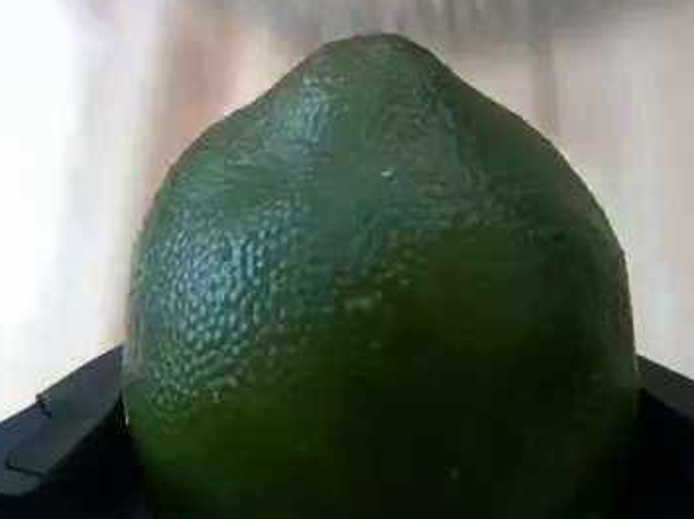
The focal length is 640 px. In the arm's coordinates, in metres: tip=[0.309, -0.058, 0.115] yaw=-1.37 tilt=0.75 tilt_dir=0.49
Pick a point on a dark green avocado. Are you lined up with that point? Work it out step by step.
Dark green avocado: at (382, 317)
Where the gripper would land if it went straight down: (381, 354)
Error right in the image ≈ 0.009 m
Error up in the image ≈ -0.007 m, ignoring height (the point only appears above the landing spot because of the viewpoint)
Image right, in the arm's axes = (cos(yaw), sin(yaw)) = (cos(-1.37), sin(-1.37)) = (0.199, -0.980)
Image up, in the arm's axes = (-sin(yaw), cos(yaw)) = (0.980, 0.199)
Move = error right · image right + error up · image up = 0.009 · (0.199, -0.980) + (-0.007) · (0.980, 0.199) = (-0.005, -0.010) m
New position = tip + move = (0.309, -0.058) + (-0.005, -0.010) = (0.304, -0.068) m
Length of the move = √((-0.005)² + (-0.010)²) = 0.011 m
Lined up (within 0.02 m)? 0.011 < 0.02, so yes
